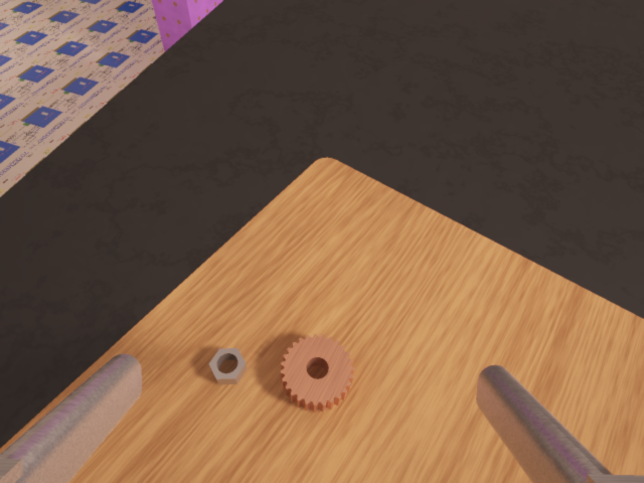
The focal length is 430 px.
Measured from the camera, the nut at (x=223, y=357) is 22.5 centimetres away.
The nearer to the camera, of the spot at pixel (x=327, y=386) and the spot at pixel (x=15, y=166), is the spot at pixel (x=327, y=386).
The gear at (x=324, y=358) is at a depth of 22.0 centimetres.
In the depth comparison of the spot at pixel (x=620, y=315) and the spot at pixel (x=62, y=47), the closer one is the spot at pixel (x=620, y=315).
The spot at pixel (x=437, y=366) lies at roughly 23.2 centimetres from the camera.
